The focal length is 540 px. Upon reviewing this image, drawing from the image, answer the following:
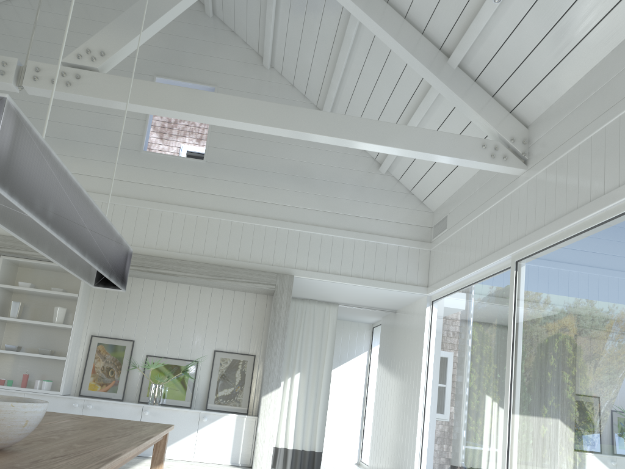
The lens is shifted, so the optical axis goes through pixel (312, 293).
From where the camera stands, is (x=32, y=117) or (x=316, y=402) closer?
(x=32, y=117)

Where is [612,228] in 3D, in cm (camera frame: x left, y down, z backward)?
(-183, -40, -329)

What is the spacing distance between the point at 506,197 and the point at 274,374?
3068 mm

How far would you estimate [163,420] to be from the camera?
5971mm

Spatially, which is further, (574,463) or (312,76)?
(312,76)

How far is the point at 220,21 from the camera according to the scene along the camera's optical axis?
679cm

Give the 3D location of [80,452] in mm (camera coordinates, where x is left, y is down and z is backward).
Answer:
(927, 634, -2153)

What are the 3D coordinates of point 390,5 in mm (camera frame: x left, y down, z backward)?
(-658, -2435, -4546)

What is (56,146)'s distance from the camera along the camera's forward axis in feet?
20.5

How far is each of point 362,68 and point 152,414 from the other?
4323 mm

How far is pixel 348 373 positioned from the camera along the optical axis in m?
9.38

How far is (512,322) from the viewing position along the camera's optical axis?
4355mm

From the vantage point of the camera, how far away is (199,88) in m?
6.70

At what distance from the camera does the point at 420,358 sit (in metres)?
6.47

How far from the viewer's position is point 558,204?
387cm

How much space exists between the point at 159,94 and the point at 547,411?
3.66 m

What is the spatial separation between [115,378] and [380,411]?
380cm

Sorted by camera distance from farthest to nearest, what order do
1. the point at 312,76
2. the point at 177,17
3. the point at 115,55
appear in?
1. the point at 177,17
2. the point at 312,76
3. the point at 115,55

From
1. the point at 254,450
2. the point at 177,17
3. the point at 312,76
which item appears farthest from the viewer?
the point at 177,17

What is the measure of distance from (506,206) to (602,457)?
235cm

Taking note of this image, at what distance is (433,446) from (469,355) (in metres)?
1.25

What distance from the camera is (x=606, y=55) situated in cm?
352

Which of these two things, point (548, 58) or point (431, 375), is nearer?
point (548, 58)
